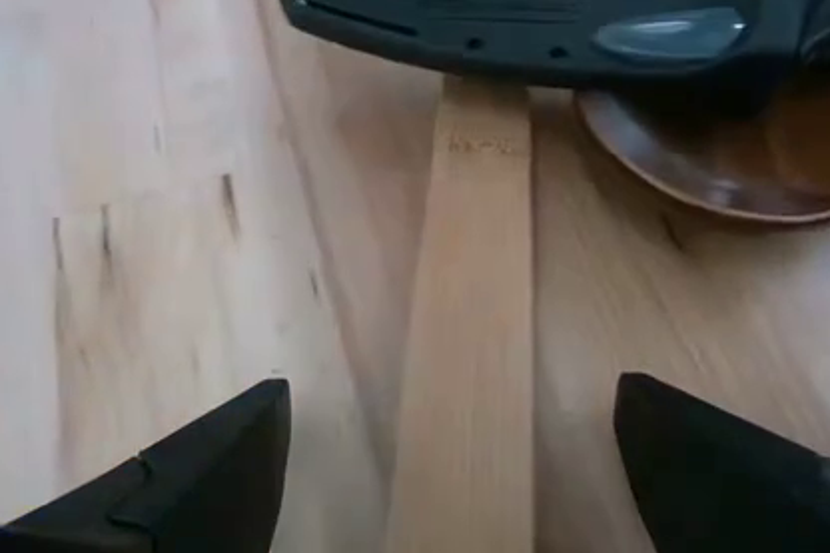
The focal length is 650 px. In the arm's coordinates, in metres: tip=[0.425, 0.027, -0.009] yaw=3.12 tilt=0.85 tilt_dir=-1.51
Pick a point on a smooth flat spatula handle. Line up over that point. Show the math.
Smooth flat spatula handle: pixel (471, 330)
Where the gripper would land: (463, 411)
Gap right in the picture ≈ 0.003 m
Gap up in the picture ≈ 0.015 m
Picture right, in the arm's axes = (cos(yaw), sin(yaw)) = (cos(3.12), sin(3.12)) = (-1.000, 0.022)
Picture up, in the arm's axes = (-sin(yaw), cos(yaw)) = (-0.022, -1.000)
Move = gap right · picture right + gap up · picture up = 0.003 · (-1.000, 0.022) + 0.015 · (-0.022, -1.000) = (-0.003, -0.015) m
New position = tip + move = (0.425, 0.027) + (-0.003, -0.015) = (0.422, 0.012) m
Length of the move = √((-0.003)² + (-0.015)²) = 0.015 m
Lined up to begin with (within 0.02 m)? 0.015 < 0.02, so yes
